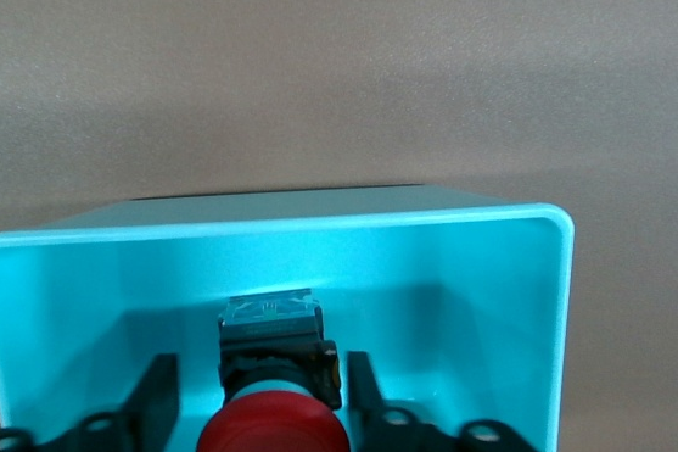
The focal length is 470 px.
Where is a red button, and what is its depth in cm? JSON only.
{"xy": [270, 441], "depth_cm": 10.8}
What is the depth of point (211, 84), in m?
0.169
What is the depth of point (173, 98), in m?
0.169
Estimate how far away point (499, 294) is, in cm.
14.1
